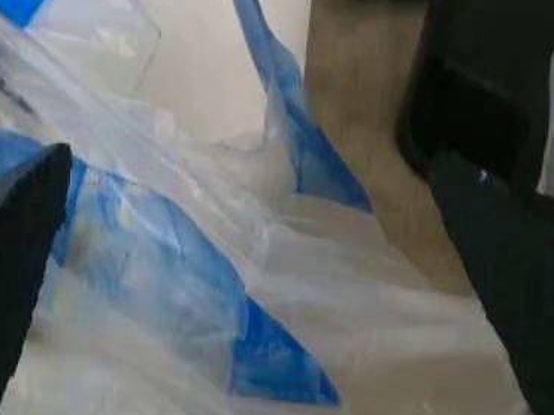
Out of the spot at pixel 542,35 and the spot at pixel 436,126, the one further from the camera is the spot at pixel 436,126.
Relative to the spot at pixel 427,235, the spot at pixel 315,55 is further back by 8.3 inches.
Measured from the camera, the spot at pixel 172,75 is 17.8 inches away.
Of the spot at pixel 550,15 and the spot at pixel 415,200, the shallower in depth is the spot at pixel 550,15.
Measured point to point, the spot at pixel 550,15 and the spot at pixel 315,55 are 18.1 inches apart.
